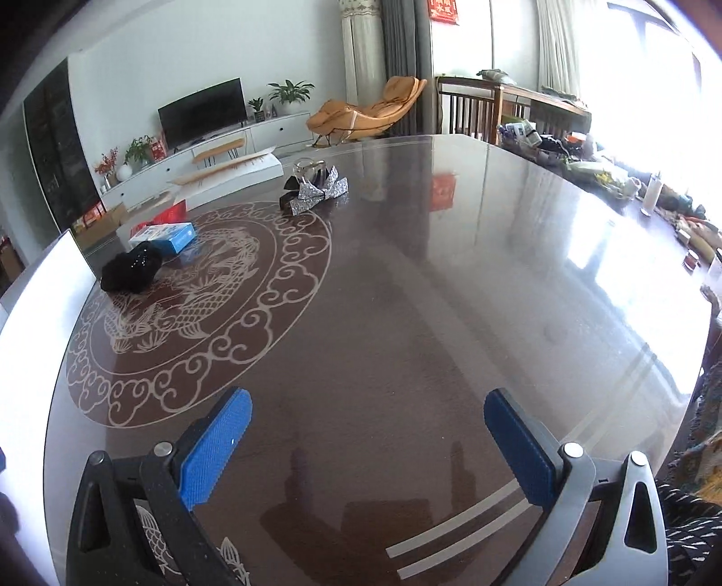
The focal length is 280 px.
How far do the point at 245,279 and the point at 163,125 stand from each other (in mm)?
2993

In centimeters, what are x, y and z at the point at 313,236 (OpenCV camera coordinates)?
(-5.3, -7.3, 27.1)

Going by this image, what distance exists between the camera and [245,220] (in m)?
0.32

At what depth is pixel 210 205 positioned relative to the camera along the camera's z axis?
14.89 inches

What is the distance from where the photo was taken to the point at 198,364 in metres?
0.17

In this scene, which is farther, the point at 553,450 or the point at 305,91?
the point at 305,91

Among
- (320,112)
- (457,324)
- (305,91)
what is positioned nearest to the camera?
(457,324)

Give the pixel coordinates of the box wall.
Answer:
[41,298]

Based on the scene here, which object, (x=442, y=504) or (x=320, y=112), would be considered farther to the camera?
(x=320, y=112)

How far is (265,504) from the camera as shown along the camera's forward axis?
110 millimetres

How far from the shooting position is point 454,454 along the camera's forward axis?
0.12 metres

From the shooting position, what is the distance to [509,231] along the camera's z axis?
262 mm

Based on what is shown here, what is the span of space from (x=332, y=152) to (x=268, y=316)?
0.45 metres

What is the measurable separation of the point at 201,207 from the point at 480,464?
49.2 cm

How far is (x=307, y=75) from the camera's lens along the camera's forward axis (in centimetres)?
200.4

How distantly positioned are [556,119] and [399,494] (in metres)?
3.39

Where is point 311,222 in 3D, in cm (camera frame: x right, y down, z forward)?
(-6.0, -9.7, 29.4)

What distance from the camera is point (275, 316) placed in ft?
0.65
